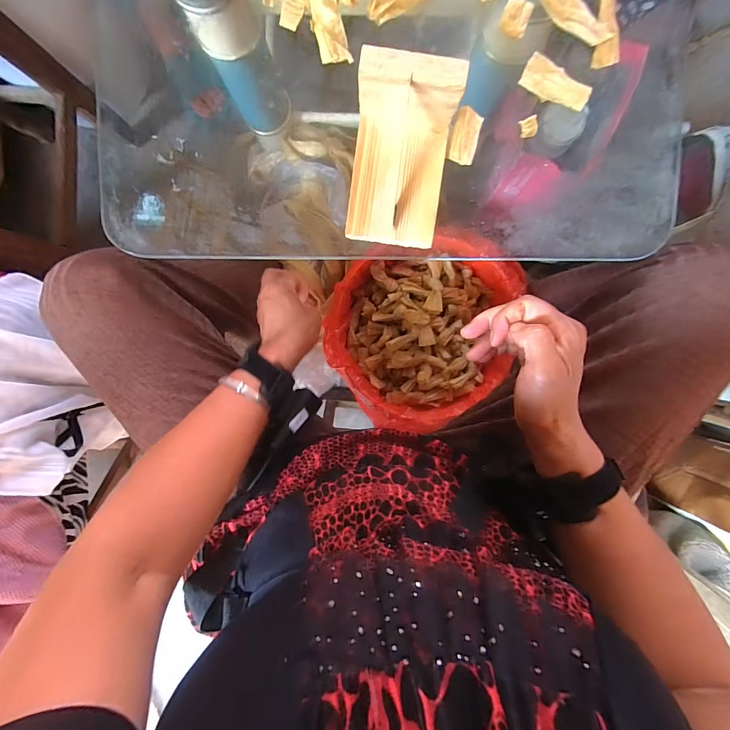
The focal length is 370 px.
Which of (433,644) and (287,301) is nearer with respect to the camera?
(433,644)

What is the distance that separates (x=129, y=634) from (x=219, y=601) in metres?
0.14

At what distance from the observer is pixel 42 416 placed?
16.27 inches

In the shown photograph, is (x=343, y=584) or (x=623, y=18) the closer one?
(x=343, y=584)

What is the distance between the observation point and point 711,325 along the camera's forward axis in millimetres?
291

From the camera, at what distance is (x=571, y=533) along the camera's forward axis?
29.0cm

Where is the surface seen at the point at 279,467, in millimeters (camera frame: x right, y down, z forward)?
(-89, 106, 389)

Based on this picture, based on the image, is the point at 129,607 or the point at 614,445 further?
the point at 614,445

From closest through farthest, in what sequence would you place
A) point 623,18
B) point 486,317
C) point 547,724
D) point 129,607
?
point 547,724
point 129,607
point 486,317
point 623,18

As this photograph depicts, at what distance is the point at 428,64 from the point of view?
0.25 m

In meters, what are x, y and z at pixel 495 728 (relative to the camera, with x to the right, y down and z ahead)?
(0.052, 0.146, 0.150)

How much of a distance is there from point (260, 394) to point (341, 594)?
0.19 metres

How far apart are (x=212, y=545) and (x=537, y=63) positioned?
20.34 inches

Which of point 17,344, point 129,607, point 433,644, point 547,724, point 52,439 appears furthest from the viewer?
point 52,439

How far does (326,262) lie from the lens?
1.978 feet

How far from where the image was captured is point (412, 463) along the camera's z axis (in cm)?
37.5

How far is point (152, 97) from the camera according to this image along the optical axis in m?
0.78

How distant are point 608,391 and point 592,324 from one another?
0.07m

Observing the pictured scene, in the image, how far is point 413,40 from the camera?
0.31m

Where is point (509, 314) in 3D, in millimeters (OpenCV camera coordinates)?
(113, -39, 291)

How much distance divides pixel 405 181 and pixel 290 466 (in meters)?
0.29

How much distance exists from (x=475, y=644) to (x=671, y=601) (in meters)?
0.18

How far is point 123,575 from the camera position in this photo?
23.3 centimetres
